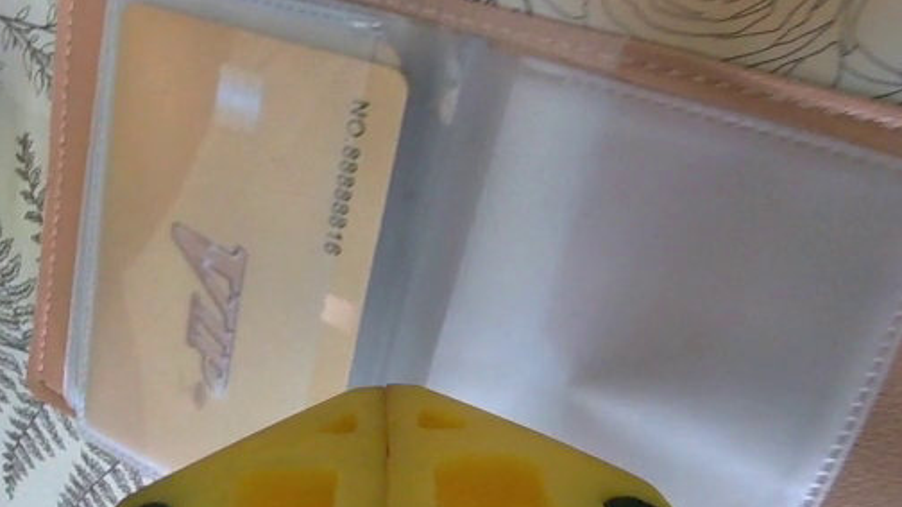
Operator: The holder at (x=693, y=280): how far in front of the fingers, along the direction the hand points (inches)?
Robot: 0.5
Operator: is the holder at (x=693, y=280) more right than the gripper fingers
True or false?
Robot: True.
